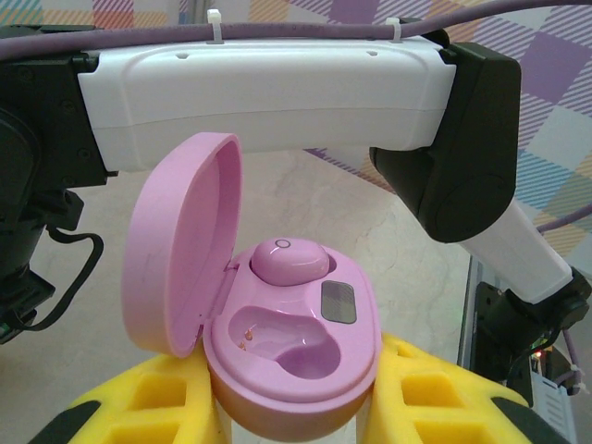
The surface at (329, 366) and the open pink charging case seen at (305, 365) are 0.6 centimetres apart.
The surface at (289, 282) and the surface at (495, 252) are 27.3 centimetres apart.
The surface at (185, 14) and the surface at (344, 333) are 90.1 centimetres apart.
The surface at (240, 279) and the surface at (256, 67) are 11.4 centimetres apart.
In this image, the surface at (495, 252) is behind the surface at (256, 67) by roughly 13.7 centimetres.
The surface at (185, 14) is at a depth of 79.6 centimetres.
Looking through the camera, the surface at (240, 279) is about 9.2 centimetres away.
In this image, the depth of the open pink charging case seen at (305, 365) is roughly 7.8 centimetres.
